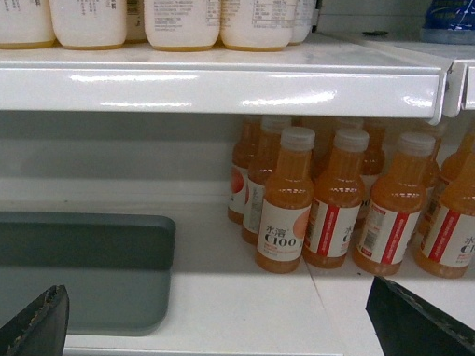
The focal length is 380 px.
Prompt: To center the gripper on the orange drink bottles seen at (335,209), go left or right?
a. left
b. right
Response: b

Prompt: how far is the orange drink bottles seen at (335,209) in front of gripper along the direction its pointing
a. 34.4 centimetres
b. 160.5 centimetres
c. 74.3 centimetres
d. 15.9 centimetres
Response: a

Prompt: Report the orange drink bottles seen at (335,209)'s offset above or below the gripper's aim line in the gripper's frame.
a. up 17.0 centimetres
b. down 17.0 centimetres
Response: b

